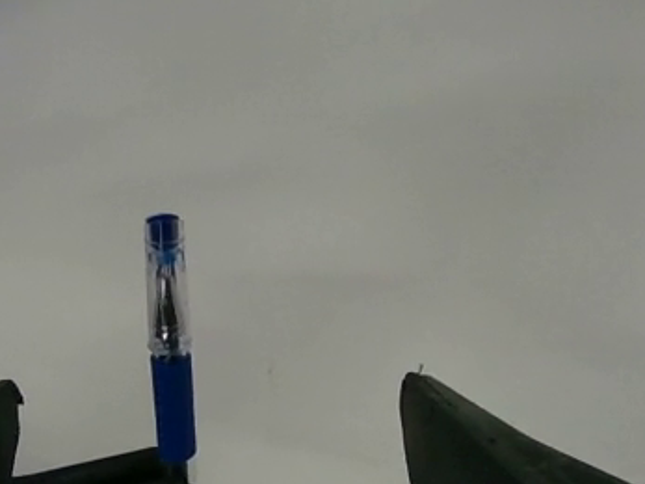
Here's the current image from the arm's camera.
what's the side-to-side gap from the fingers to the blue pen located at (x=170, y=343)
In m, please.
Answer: Left 0.011 meters
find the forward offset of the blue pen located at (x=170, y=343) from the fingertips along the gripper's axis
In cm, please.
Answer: Around 2.9 centimeters
